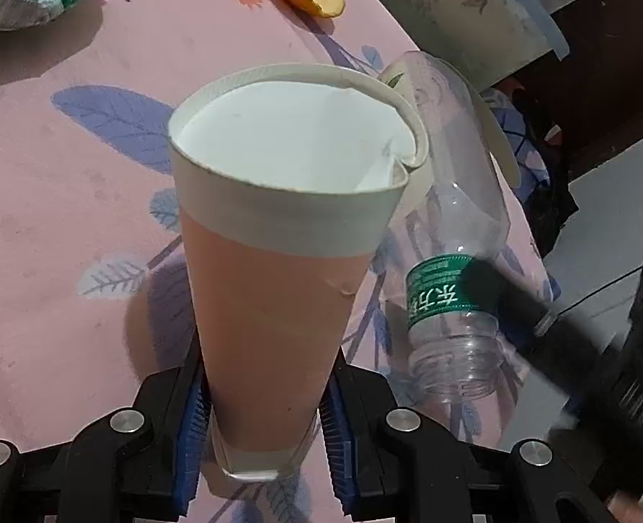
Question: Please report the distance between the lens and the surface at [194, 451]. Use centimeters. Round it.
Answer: 8 centimeters

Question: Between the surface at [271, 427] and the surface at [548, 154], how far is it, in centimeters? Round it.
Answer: 117 centimeters

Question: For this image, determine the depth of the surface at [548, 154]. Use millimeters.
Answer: 1035 millimeters

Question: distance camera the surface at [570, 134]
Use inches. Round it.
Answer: 52 inches

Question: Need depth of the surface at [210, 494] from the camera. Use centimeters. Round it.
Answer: 12 centimeters

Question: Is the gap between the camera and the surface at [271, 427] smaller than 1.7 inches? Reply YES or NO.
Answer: NO

